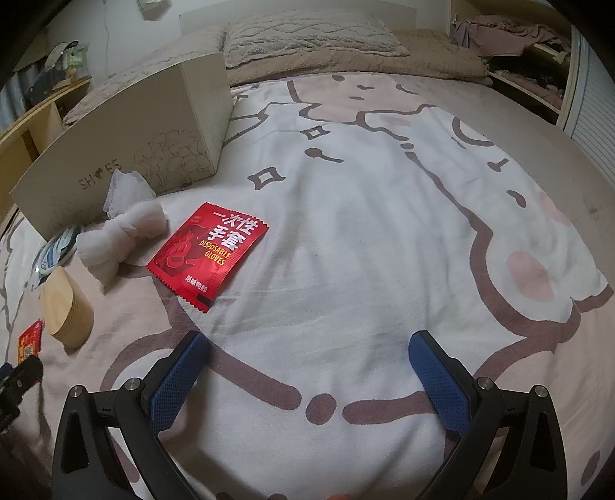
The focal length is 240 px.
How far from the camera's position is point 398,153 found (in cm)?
19.3

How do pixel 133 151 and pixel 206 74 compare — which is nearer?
pixel 133 151

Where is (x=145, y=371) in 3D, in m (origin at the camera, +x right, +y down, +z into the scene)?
(-0.084, 0.055, 0.091)

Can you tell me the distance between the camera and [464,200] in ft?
0.49

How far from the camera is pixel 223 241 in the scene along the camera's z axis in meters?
0.14

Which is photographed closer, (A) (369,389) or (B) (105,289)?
(A) (369,389)

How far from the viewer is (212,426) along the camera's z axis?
0.08 meters

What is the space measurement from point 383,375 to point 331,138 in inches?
8.55

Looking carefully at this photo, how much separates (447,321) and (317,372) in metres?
0.07

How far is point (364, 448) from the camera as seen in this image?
0.07m

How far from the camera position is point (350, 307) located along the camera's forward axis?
0.11 meters

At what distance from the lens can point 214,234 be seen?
139 millimetres

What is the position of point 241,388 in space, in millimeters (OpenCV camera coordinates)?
(-29, 54, 90)

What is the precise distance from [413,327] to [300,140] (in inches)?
8.02

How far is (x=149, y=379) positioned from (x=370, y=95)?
1.453 feet

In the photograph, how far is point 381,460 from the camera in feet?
0.21

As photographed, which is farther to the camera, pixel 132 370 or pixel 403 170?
pixel 403 170
